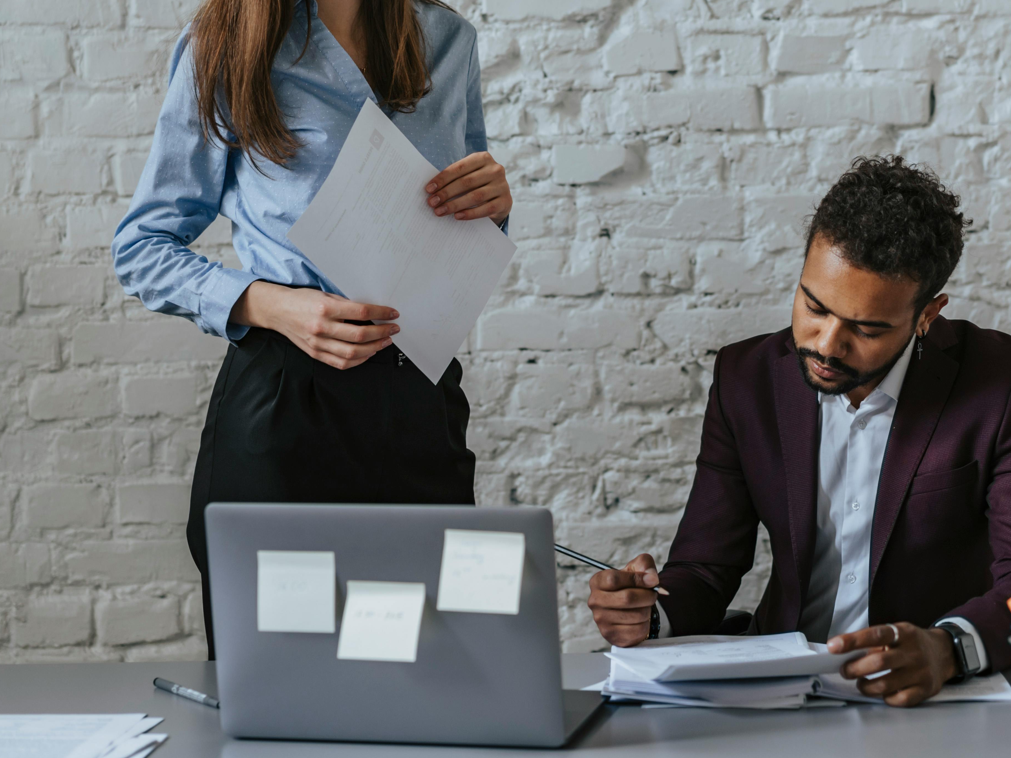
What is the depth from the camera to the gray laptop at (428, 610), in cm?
117.8
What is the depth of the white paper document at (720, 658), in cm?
130.2
